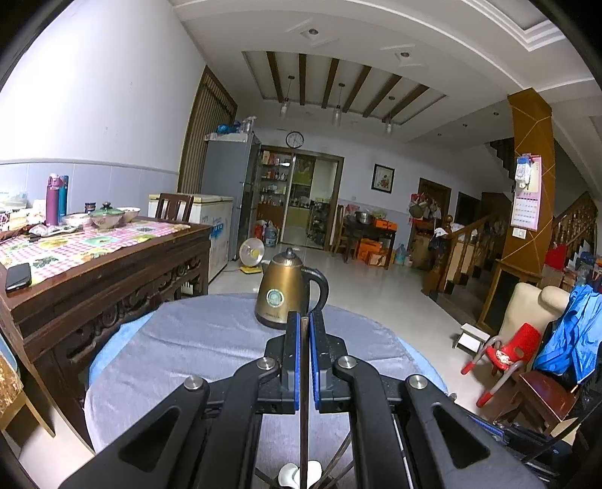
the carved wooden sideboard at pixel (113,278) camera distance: 0.4 m
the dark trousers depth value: no dark trousers visible
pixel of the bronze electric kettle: (284,292)
